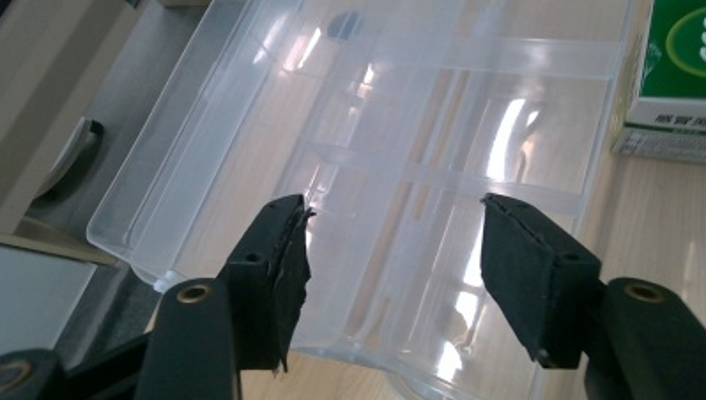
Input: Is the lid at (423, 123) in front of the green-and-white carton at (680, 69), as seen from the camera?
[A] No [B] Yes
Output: [A]
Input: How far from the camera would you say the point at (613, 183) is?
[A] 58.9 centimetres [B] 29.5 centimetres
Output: [B]
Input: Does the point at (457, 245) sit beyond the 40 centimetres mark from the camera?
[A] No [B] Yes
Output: [A]
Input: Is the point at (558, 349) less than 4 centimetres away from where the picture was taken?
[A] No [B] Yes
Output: [A]
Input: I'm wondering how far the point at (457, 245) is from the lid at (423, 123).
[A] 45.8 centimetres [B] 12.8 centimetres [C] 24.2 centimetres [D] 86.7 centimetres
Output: [B]
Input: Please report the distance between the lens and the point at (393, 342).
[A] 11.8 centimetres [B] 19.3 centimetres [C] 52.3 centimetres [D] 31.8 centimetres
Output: [D]
